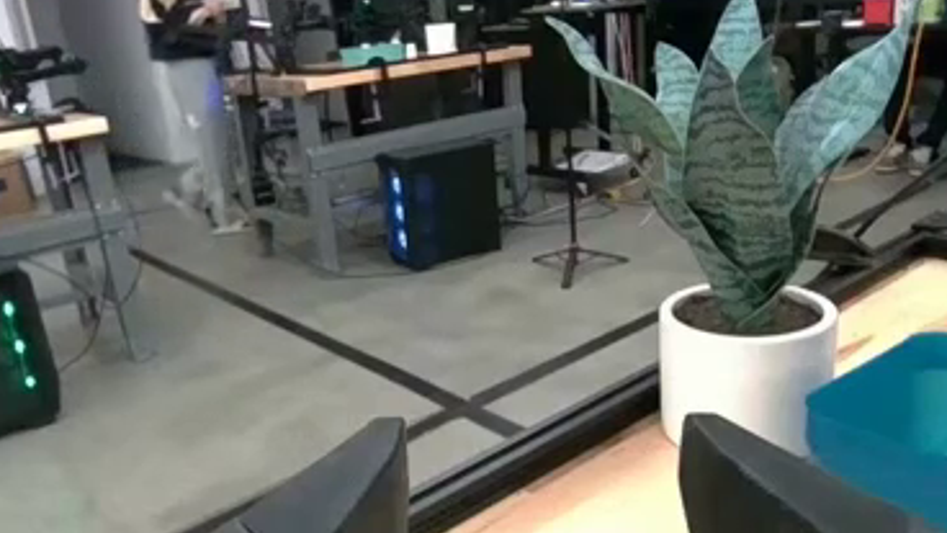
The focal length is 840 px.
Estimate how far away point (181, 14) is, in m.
3.740
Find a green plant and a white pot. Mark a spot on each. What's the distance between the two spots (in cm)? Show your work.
Green plant: pixel (742, 148), depth ≈ 37.7 cm
White pot: pixel (737, 377), depth ≈ 43.6 cm
Offset across the image ≈ 11.0 cm
Depth offset = 43.6 − 37.7 = 5.9 cm
Distance = √(offset across the image² + depth offset²) = √(11.0² + 5.9²) = 12.5 cm
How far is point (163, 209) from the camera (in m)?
5.032
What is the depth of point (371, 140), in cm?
361.7
